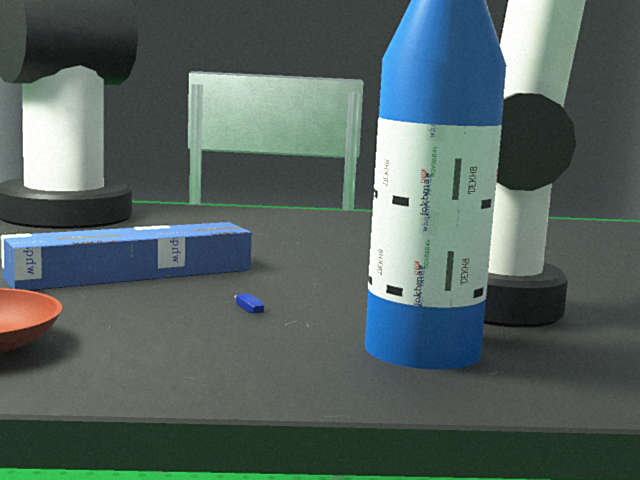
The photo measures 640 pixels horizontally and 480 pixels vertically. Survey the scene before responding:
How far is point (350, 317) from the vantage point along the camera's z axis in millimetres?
644

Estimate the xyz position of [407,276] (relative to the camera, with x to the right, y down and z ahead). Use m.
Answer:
(0.053, 0.022, 0.536)

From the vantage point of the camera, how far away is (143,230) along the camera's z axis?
743 millimetres

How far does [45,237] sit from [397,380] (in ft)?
1.07

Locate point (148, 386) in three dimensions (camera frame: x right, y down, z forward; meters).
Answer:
(-0.096, 0.082, 0.495)

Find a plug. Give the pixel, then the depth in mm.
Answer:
[249, 303], 641 mm

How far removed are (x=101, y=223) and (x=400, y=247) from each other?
47.0 centimetres

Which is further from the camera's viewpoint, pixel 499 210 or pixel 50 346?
pixel 499 210

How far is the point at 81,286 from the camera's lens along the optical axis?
0.69 meters

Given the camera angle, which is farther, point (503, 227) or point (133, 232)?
point (133, 232)

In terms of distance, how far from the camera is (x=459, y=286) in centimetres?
53.6

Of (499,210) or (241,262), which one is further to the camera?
(241,262)

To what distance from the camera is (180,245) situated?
728 mm

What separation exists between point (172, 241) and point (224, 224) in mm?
73

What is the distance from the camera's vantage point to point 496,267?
65.0cm

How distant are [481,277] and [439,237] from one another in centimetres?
4.3

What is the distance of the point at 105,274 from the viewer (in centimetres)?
70.0

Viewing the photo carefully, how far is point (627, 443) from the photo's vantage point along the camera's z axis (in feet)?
1.54
